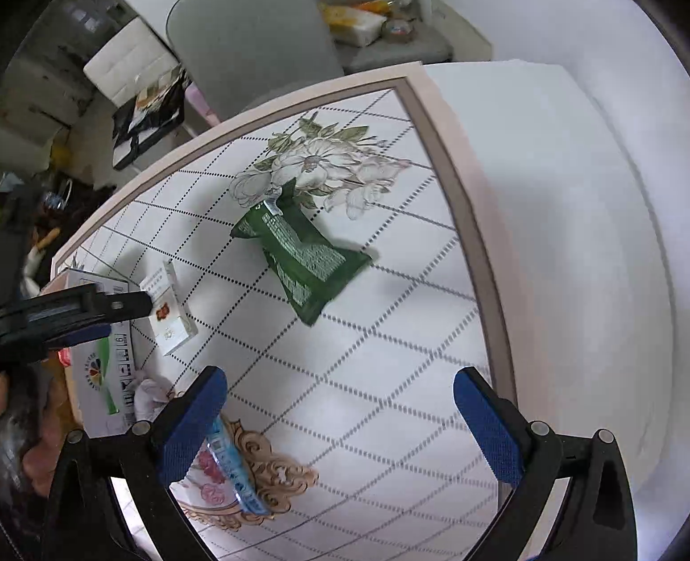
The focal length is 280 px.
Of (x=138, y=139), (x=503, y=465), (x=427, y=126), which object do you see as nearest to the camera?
(x=503, y=465)

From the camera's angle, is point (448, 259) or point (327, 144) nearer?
point (448, 259)

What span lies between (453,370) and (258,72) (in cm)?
76.4

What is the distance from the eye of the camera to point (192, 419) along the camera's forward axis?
7.4cm

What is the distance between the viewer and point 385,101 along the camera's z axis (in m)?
0.239

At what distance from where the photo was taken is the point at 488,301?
0.198 metres

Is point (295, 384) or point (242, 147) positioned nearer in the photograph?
point (295, 384)

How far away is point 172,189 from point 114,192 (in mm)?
1766

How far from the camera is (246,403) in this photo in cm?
22.4

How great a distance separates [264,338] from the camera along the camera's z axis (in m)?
0.228

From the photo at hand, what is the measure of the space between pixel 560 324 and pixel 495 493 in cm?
16.5

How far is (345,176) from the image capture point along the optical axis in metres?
0.234

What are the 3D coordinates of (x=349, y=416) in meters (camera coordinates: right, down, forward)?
(0.004, 0.110, 0.205)

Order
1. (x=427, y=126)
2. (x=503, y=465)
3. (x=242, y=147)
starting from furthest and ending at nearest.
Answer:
(x=242, y=147)
(x=427, y=126)
(x=503, y=465)

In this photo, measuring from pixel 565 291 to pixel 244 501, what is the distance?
0.377 m

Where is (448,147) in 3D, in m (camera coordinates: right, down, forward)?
(0.096, -0.123, 0.220)

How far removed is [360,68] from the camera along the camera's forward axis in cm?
59.7

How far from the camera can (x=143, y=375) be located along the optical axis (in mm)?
252

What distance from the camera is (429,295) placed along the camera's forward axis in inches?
8.16

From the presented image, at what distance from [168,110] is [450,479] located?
1187 mm

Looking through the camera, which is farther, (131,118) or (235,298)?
(131,118)

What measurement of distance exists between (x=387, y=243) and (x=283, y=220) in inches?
3.35

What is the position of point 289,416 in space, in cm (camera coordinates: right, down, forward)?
(-4.7, 11.8, 21.4)
